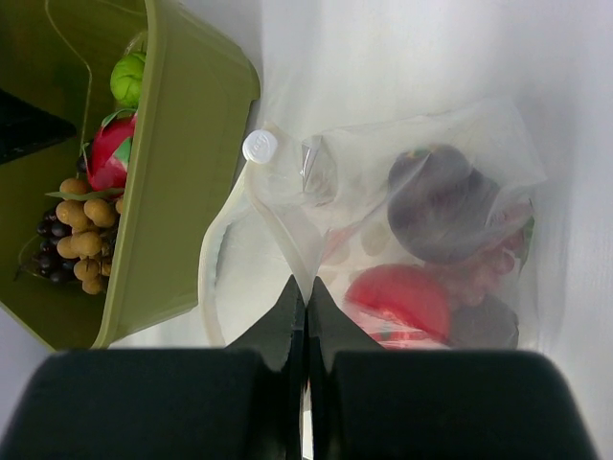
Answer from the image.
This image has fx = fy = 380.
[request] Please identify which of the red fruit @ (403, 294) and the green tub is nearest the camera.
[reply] the red fruit
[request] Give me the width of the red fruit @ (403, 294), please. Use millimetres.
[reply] 71 mm
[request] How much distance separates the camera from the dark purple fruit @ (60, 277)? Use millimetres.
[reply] 466 mm
